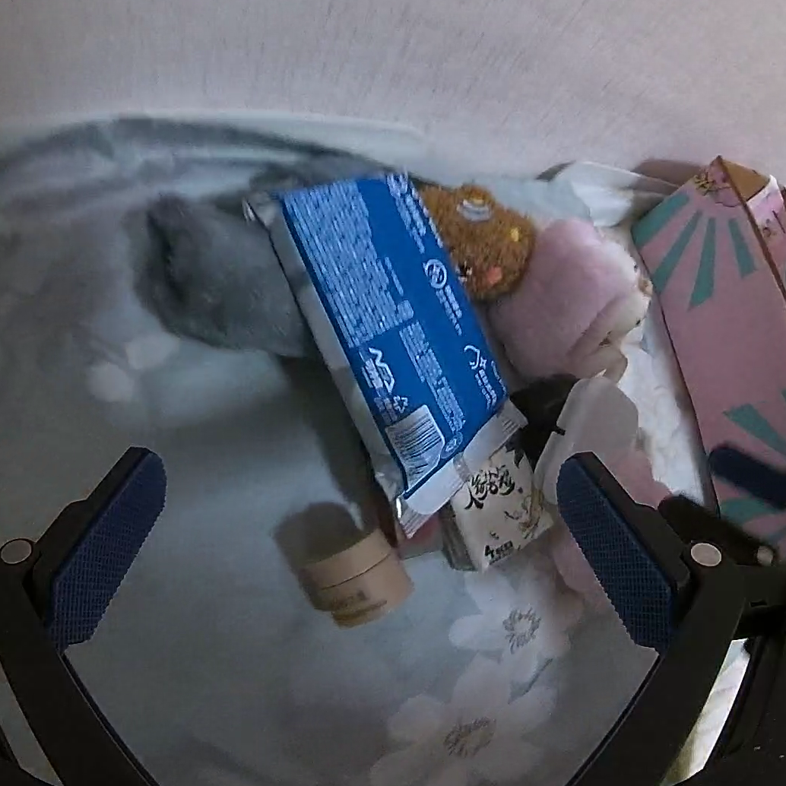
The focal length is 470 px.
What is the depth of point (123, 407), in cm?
16.8
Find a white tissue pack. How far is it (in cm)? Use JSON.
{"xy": [496, 510], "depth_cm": 19.2}
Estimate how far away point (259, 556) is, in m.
0.163
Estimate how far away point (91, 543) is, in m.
0.069
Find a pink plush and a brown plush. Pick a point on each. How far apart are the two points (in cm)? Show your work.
Pink plush: pixel (561, 296), depth ≈ 22.7 cm
Brown plush: pixel (485, 243), depth ≈ 22.9 cm
Difference in the image plane ≈ 4.8 cm
Depth difference = 22.9 - 22.7 = 0.2 cm
Total distance = sqrt(difference in the image plane^2 + depth difference^2) = sqrt(4.8^2 + 0.2^2) = 4.8 cm
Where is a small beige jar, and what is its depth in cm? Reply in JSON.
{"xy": [352, 578], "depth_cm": 15.6}
